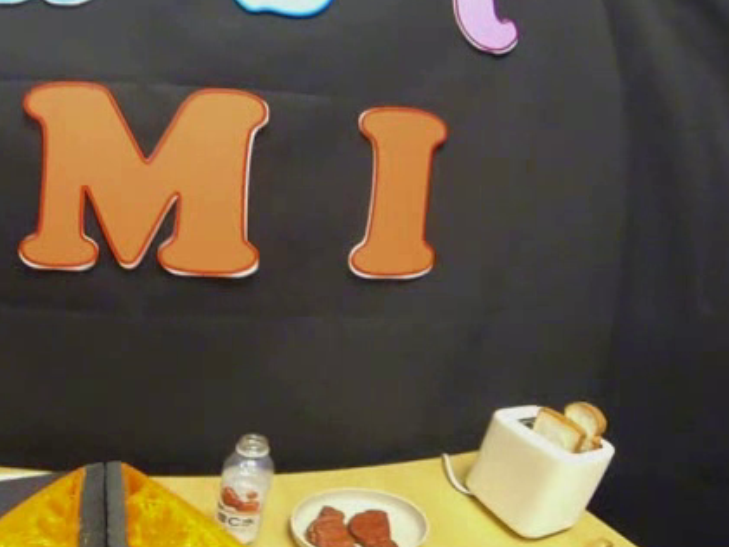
Query: the plate at pixel x=359, y=530 or the spot at x=213, y=331 nearer to camera
Result: the plate at pixel x=359, y=530
Query: depth from camera for the spot at x=75, y=44
Result: about 666 mm
Query: Depth order question: does the white toaster at pixel x=530, y=466 come after the small bottle at pixel x=246, y=487 going away from the camera? Return a boolean.
Result: true
Query: Need depth of the spot at x=442, y=61 from the camera.
Result: about 917 mm
Query: How much is the distance from the spot at x=75, y=44 to the plate at pixel x=359, y=530?
Result: about 911 mm
Query: Camera-to-spot at x=411, y=276 range?
Result: about 963 mm
Query: camera to the spot at x=125, y=450 distance pls
Result: about 833 mm
